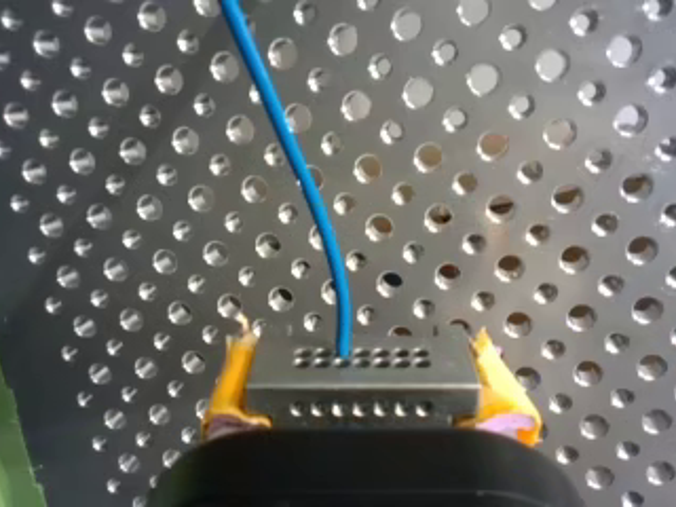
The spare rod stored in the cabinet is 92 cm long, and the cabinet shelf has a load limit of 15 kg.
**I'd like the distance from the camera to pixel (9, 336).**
26 cm

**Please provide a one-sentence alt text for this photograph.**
A blue cable extends over a perforated metal surface towards a grey metal block with small holes.

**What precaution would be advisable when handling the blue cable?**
Avoid sharp bends or pulling.

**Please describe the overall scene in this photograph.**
A grey metal surface covered in round holes fills the background, with a blue cable running down across it. Near the bottom, a metal block with rows of small holes sits between two orange-yellow pieces, above a dark rounded object. A bit of green is visible at the lower left edge.

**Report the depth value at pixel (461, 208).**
21 cm

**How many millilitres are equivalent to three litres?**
3,000 millilitres

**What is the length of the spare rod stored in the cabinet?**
92 cm

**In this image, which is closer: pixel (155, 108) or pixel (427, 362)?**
Pixel (427, 362)

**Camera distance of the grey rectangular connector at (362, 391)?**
11 cm

